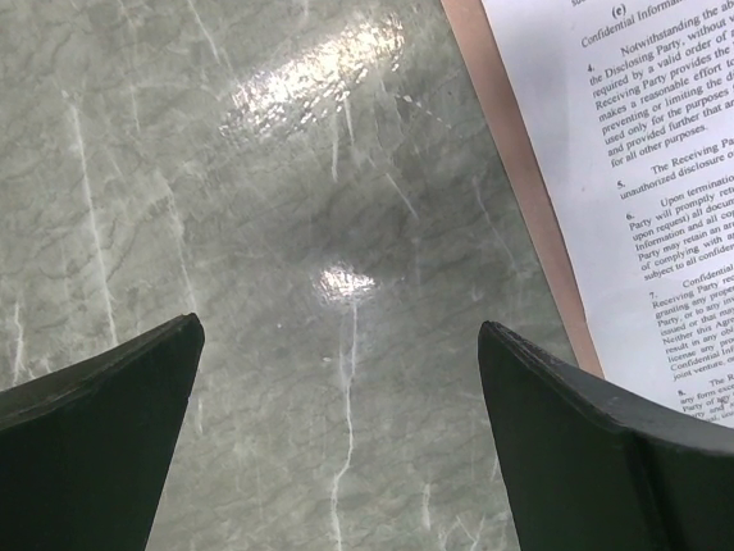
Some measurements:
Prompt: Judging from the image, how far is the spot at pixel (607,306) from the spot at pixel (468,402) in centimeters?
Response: Approximately 7.0 centimeters.

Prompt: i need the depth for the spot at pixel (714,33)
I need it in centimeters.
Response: Approximately 16.4 centimeters.

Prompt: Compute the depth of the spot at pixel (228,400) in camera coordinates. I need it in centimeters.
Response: Approximately 22.7 centimeters.

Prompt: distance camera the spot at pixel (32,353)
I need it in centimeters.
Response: Approximately 22.5 centimeters.

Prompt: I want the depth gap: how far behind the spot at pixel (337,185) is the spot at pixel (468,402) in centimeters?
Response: Approximately 2.9 centimeters.

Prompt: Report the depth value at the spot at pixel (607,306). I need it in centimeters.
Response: Approximately 19.9 centimeters.

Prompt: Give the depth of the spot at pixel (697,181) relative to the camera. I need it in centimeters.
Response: Approximately 18.1 centimeters.

